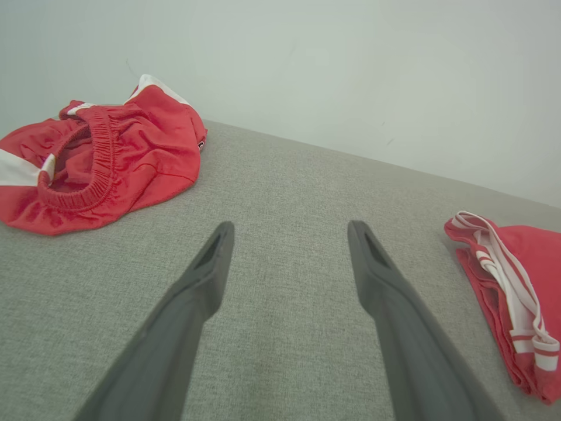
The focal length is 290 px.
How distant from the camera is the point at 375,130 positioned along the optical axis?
2.098ft

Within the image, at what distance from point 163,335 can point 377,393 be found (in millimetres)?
165

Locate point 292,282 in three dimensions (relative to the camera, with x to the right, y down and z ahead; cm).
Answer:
(0.9, 5.6, 21.8)

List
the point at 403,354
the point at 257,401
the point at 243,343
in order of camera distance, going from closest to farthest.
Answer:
1. the point at 403,354
2. the point at 257,401
3. the point at 243,343

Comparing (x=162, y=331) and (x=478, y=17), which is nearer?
(x=162, y=331)

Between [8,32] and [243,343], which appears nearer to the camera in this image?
[243,343]

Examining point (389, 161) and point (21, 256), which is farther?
point (389, 161)

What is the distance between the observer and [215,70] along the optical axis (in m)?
0.592

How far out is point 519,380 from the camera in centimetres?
19.1

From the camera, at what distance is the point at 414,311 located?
2.60 inches

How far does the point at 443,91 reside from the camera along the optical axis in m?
0.589

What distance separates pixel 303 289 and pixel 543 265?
0.775 ft

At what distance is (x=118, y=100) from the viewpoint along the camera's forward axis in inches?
24.62

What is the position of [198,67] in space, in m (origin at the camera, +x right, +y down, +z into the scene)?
(-0.168, -0.294, 0.590)

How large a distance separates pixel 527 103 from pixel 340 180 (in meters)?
0.552

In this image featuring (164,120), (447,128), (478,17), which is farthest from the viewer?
(447,128)

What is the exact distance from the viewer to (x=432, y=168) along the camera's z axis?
679 millimetres

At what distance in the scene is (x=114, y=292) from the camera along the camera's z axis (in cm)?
18.7

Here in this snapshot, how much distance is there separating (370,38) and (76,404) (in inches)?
26.06

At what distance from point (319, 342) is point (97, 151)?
247 mm

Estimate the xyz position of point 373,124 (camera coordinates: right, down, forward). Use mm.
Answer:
(208, -194, 633)

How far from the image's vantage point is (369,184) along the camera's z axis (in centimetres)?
37.5

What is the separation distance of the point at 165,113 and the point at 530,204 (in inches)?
24.63
